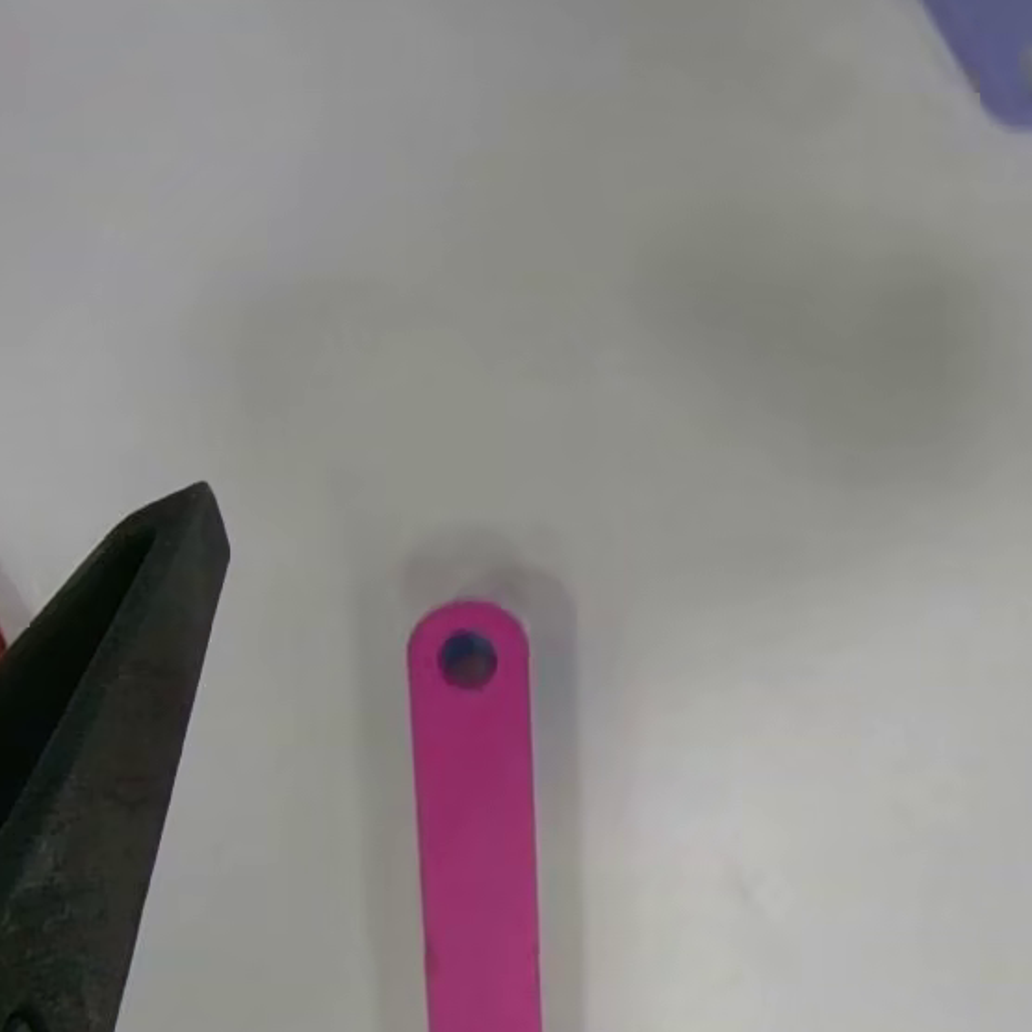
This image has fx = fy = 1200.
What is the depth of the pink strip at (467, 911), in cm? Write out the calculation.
True span ≈ 1.9 cm
Opposite edges: (423, 913), (536, 909)
Apparent span = √((536 - 423)² + (913 - 909)²) = 113 px
Distance = focal length × true span / apparent span = 1200 × 1.9 / 113 = 20.2 cm
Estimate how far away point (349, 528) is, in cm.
20.3
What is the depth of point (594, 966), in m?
0.219
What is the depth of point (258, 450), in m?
0.200
